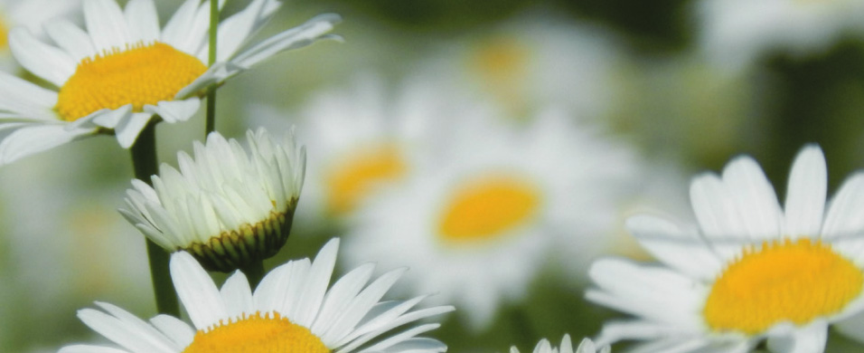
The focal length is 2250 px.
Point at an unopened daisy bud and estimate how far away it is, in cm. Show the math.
Location: (223, 201)
Endpoints: (135, 224), (303, 177)
Size in pixels = √((303 − 135)² + (224 − 177)²) = 174 px
True size ≈ 1.8 cm
Distance = focal length × true size ÷ size in pixels = 2250 × 1.8 ÷ 174 = 23.3 cm
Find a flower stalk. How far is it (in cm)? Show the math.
Location: (153, 249)
Endpoints: (147, 124), (165, 312)
Size in pixels = √((165 − 147)² + (312 − 124)²) = 189 px
True size ≈ 2.0 cm
Distance = focal length × true size ÷ size in pixels = 2250 × 2.0 ÷ 189 = 23.8 cm
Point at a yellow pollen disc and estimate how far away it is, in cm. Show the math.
Location: (127, 80)
Endpoints: (57, 98), (203, 63)
Size in pixels = √((203 − 57)² + (98 − 63)²) = 150 px
True size ≈ 1.7 cm
Distance = focal length × true size ÷ size in pixels = 2250 × 1.7 ÷ 150 = 25.5 cm
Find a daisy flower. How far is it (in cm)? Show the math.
Location: (493, 209)
Endpoints: (352, 261), (628, 155)
Size in pixels = √((628 − 352)² + (261 − 155)²) = 296 px
True size ≈ 4.5 cm
Distance = focal length × true size ÷ size in pixels = 2250 × 4.5 ÷ 296 = 34.2 cm
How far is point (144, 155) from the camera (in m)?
0.250
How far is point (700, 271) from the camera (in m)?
0.252
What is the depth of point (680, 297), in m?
0.252
